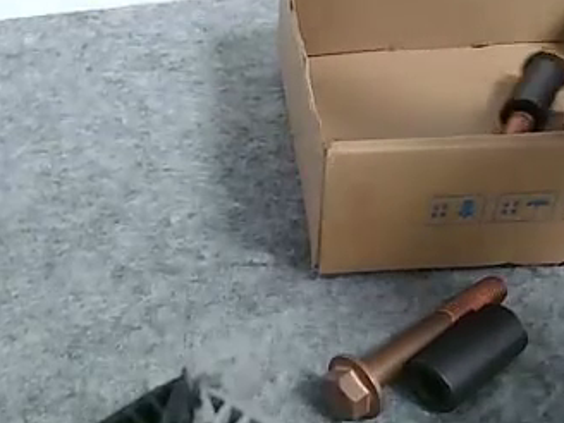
Q1. Which of these two is further from the camera: pixel x=334, y=102, the black sleeve at x=465, y=358?
A1. As for pixel x=334, y=102 and the black sleeve at x=465, y=358, the farther away is pixel x=334, y=102.

Q2. Which of these two is further from the camera: pixel x=222, y=85, pixel x=355, y=396?
A2. As for pixel x=222, y=85 and pixel x=355, y=396, the farther away is pixel x=222, y=85.

Q3. Which of these two is further from the camera: the bare bolt at x=411, y=351, pixel x=456, y=110?
A3. As for the bare bolt at x=411, y=351 and pixel x=456, y=110, the farther away is pixel x=456, y=110.

Q4. Which of these two is further from the camera: pixel x=318, y=193, pixel x=67, y=195?
A4. As for pixel x=318, y=193 and pixel x=67, y=195, the farther away is pixel x=67, y=195.

